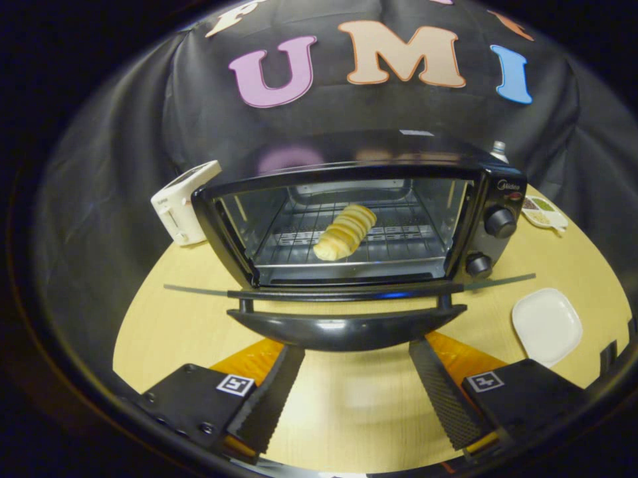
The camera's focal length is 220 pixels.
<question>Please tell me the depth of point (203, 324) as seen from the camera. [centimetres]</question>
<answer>It's about 29.3 centimetres away.</answer>
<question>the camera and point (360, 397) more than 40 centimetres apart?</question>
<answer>no</answer>
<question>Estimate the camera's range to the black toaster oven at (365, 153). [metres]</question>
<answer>The camera is 0.198 metres from the black toaster oven at (365, 153).</answer>
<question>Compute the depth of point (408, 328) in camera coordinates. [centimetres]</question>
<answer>8.4 centimetres or so.</answer>
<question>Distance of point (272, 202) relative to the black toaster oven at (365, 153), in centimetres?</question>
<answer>Approximately 18.8 centimetres.</answer>
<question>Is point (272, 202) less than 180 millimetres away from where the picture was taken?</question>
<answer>no</answer>
